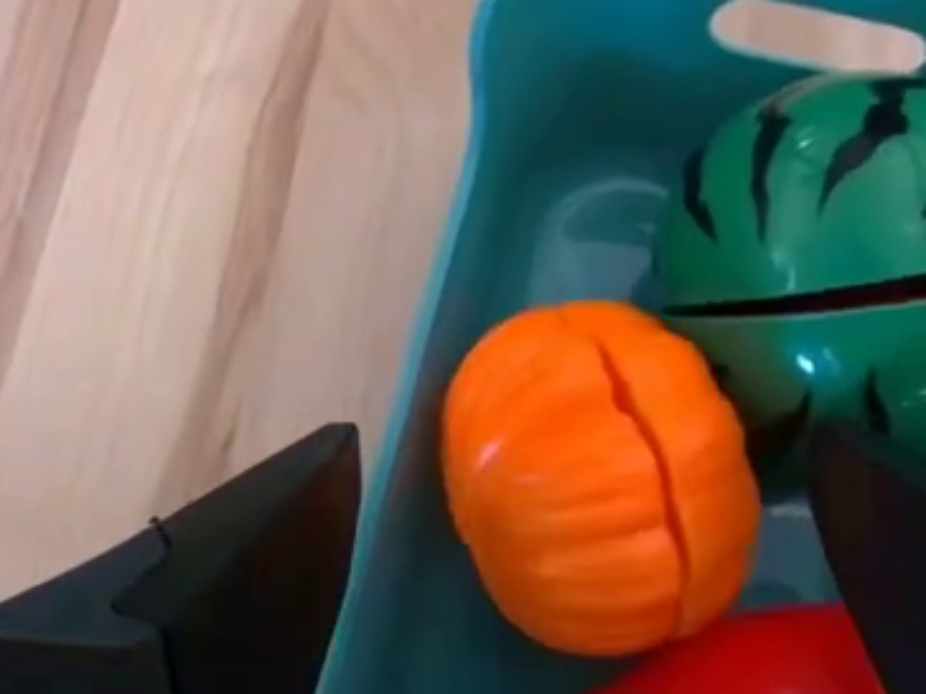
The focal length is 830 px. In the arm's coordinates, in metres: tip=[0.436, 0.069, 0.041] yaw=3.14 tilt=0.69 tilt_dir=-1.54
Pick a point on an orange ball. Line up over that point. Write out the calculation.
Orange ball: at (601, 476)
Going straight down, the gripper lands at: (582, 454)
Gap right in the image ≈ 0.002 m
Gap up in the image ≈ -0.004 m
Image right, in the arm's axes = (cos(yaw), sin(yaw)) = (cos(3.14), sin(3.14)) = (-1.000, 0.002)
Image up, in the arm's axes = (-sin(yaw), cos(yaw)) = (-0.002, -1.000)
Move = gap right * image right + gap up * image up = 0.002 * (-1.000, 0.002) + (-0.004) * (-0.002, -1.000) = (-0.002, 0.004) m
New position = tip + move = (0.436, 0.069) + (-0.002, 0.004) = (0.434, 0.073) m
Distance to move = sqrt((-0.002)^2 + 0.004^2) = 0.004 m
Lined up before the move (within 0.02 m)? 0.004 < 0.02, so yes
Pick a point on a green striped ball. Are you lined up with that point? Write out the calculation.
Green striped ball: at (881, 260)
Going straight down, the gripper lands at: (582, 454)
Gap right in the image ≈ 0.039 m
Gap up in the image ≈ 0.023 m
Image right, in the arm's axes = (cos(yaw), sin(yaw)) = (cos(3.14), sin(3.14)) = (-1.000, 0.002)
Image up, in the arm's axes = (-sin(yaw), cos(yaw)) = (-0.002, -1.000)
Move = gap right * image right + gap up * image up = 0.039 * (-1.000, 0.002) + 0.023 * (-0.002, -1.000) = (-0.039, -0.023) m
New position = tip + move = (0.436, 0.069) + (-0.039, -0.023) = (0.397, 0.046) m
Distance to move = sqrt((-0.039)^2 + (-0.023)^2) = 0.045 m
Lined up (within 0.02 m)? 0.045 >= 0.02, so no
